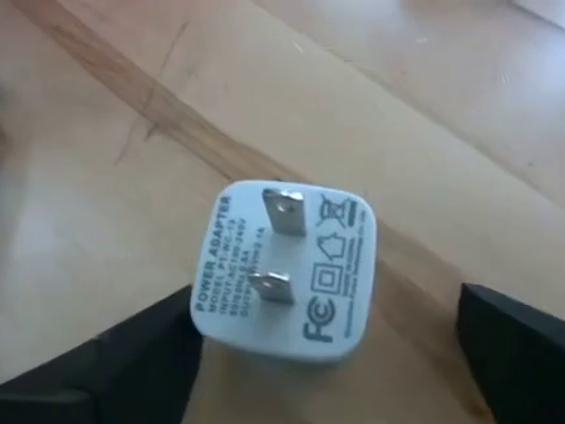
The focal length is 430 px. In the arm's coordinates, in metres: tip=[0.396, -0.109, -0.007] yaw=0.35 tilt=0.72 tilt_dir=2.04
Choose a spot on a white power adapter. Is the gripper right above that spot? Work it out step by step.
White power adapter: pixel (283, 276)
Where the gripper would land: (340, 305)
Gap right in the picture ≈ -0.009 m
Gap up in the picture ≈ -0.002 m
Picture right, in the arm's axes = (cos(yaw), sin(yaw)) = (cos(0.35), sin(0.35)) = (0.939, 0.343)
Picture up, in the arm's axes = (-sin(yaw), cos(yaw)) = (-0.343, 0.939)
Move = gap right × picture right + gap up × picture up = -0.009 × (0.939, 0.343) + (-0.002) × (-0.343, 0.939) = (-0.008, -0.005) m
Goal = tip + move = (0.396, -0.109) + (-0.008, -0.005) = (0.388, -0.114) m
Distance to move = √((-0.008)² + (-0.005)²) = 0.009 m
Lined up (within 0.02 m)? 0.009 < 0.02, so yes
